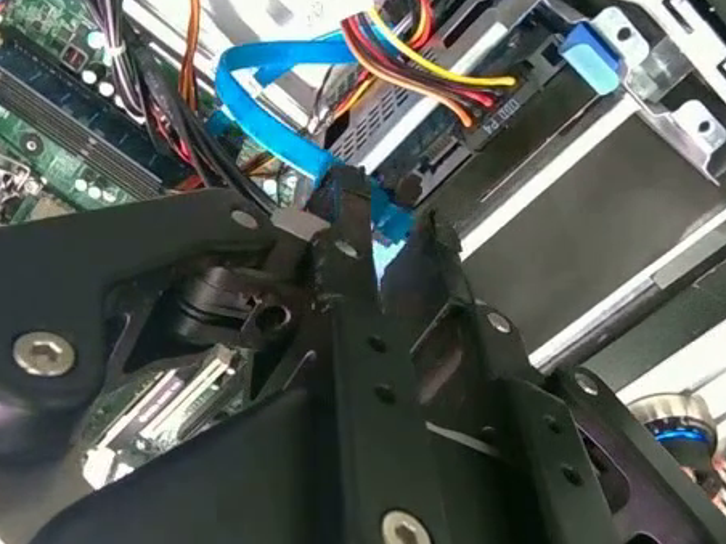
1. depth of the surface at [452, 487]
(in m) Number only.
0.082
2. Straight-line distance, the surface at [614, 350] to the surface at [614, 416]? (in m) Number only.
0.089
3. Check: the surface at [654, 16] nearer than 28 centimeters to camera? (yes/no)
Yes.
